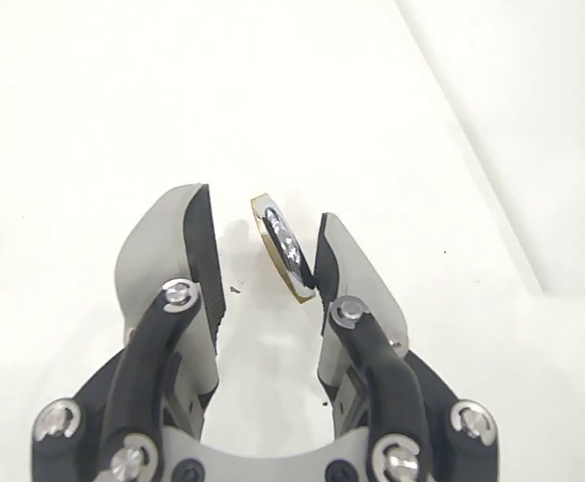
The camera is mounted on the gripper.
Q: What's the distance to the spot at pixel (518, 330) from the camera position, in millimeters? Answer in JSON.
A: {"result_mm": 182}
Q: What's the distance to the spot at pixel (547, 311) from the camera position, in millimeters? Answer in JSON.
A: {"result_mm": 183}
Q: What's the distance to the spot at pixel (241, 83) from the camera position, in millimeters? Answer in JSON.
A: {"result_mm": 175}
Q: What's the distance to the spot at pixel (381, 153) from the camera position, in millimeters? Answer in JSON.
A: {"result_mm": 179}
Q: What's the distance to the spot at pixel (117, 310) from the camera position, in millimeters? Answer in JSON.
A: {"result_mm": 168}
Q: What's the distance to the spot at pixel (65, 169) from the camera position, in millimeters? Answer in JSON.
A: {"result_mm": 168}
